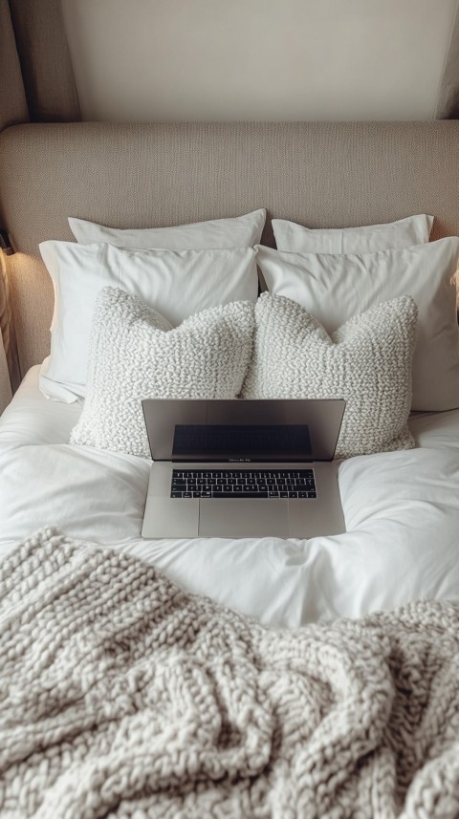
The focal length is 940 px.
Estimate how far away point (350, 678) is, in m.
1.33
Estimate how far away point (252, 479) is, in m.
1.84
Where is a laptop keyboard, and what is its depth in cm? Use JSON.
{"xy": [243, 483], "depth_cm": 183.3}
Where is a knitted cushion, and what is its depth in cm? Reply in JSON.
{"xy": [156, 364], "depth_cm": 187.1}
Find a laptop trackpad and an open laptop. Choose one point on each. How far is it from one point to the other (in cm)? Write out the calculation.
Laptop trackpad: at (243, 518), depth ≈ 177.0 cm
Open laptop: at (243, 467), depth ≈ 186.2 cm
Difference in the image plane ≈ 9.0 cm
Depth difference = 186.2 - 177.0 = 9.2 cm
Total distance = √(difference in the image plane² + depth difference²) = √(9.0² + 9.2²) = 12.9 cm
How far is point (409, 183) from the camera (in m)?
2.26
